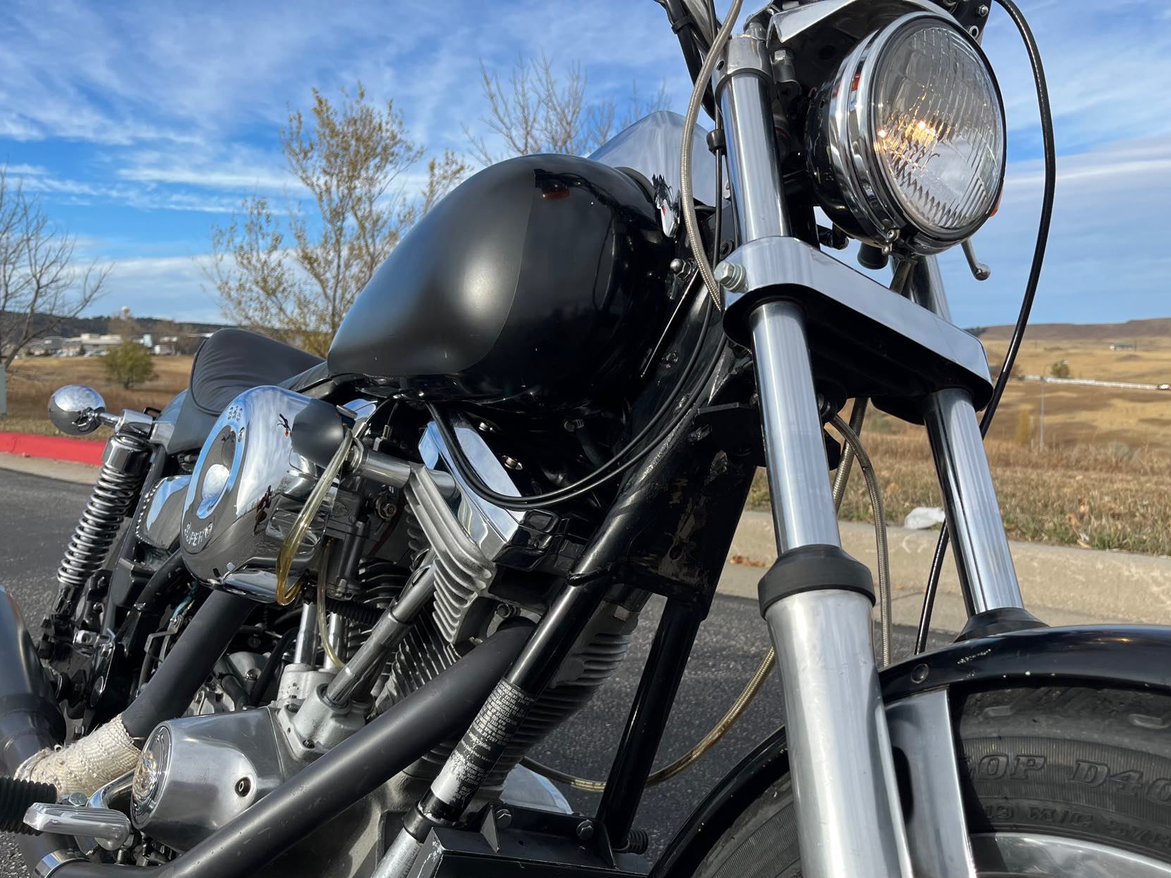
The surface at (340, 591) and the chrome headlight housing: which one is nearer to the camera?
chrome headlight housing

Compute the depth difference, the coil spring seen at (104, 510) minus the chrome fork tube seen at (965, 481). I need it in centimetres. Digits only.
90

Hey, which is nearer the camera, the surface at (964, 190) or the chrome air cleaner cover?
surface at (964, 190)

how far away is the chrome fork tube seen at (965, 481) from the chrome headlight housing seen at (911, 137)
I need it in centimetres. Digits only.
24

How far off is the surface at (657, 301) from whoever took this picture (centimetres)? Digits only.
141

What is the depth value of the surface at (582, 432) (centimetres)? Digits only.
147

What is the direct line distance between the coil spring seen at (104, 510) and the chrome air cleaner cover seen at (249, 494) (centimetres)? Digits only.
70

